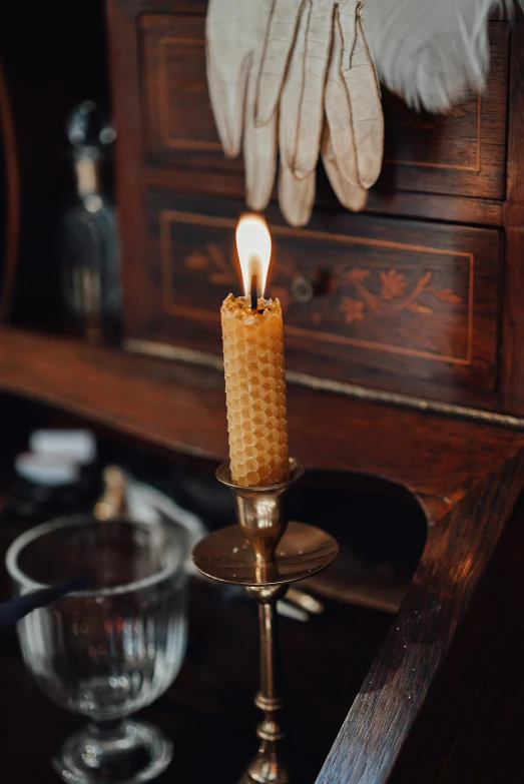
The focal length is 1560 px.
The real width of the lit candle located at (254,367) is roughly 0.022 meters.
The longest measurement of the lit candle located at (254,367) is around 0.101 meters.
Depth-wise, of the glass rim located at (73,524) and the lit candle located at (254,367), the nearer is the lit candle.
At its longest, the glass rim located at (73,524) measures roughly 0.083 meters.
